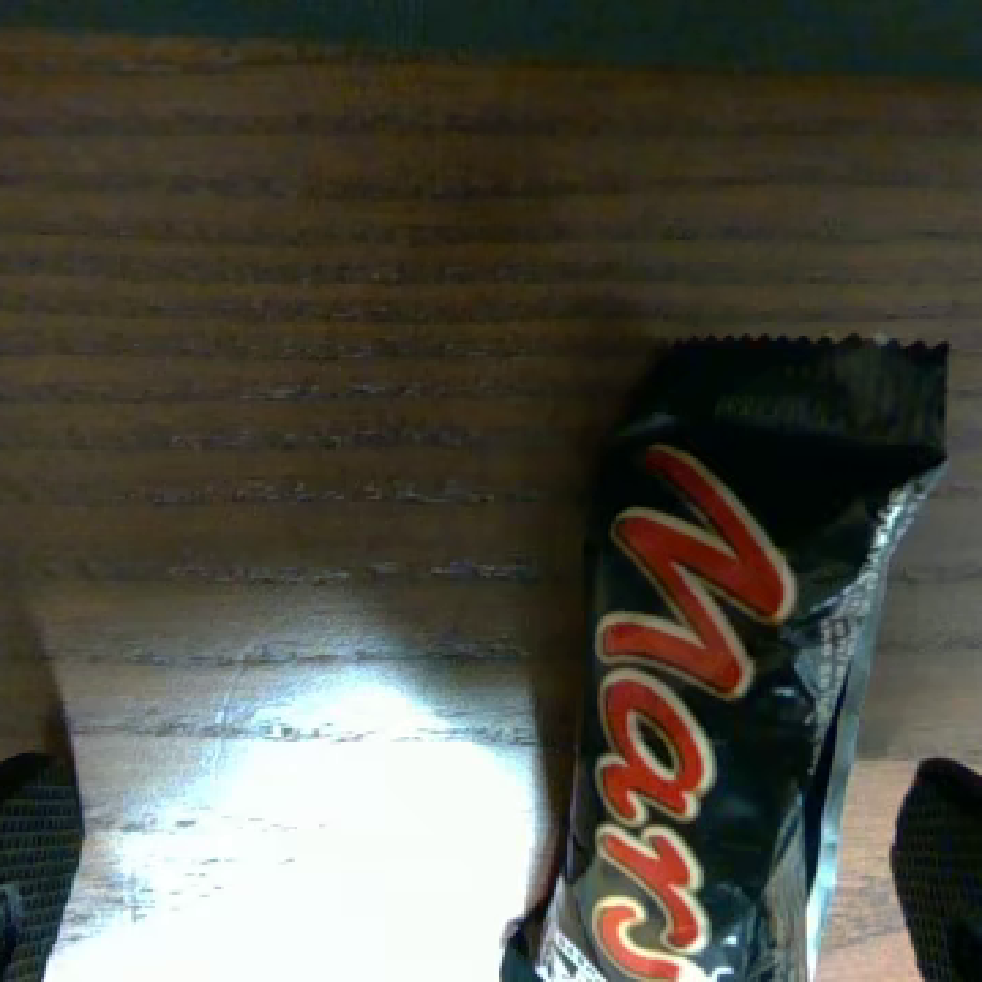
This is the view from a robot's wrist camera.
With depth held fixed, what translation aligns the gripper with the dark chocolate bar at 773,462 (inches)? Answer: 1.0 inches to the right, then 1.7 inches up
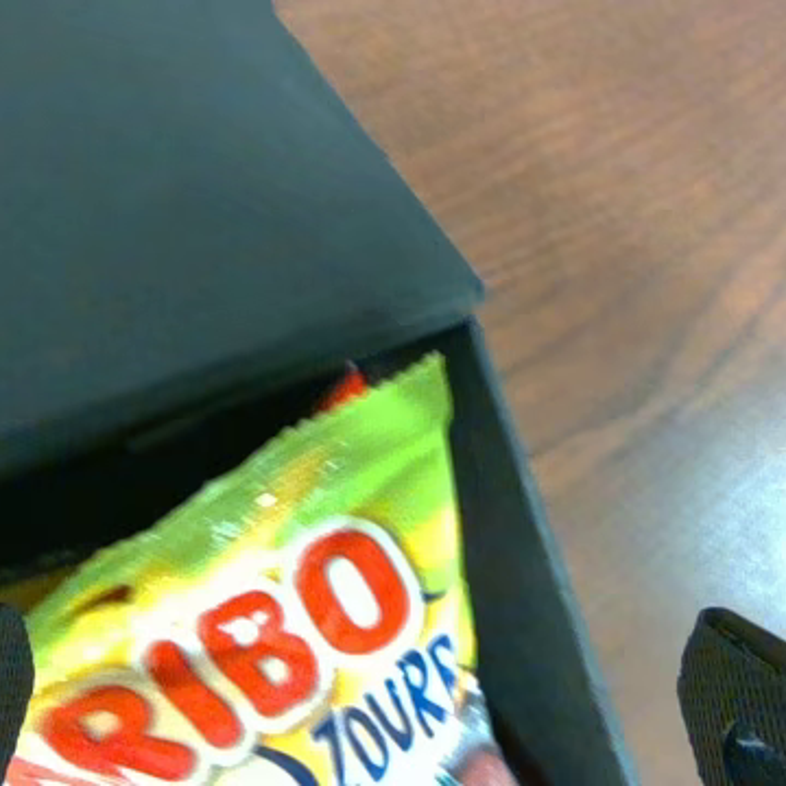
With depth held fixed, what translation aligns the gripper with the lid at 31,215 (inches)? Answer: 2.3 inches to the left, then 1.8 inches up
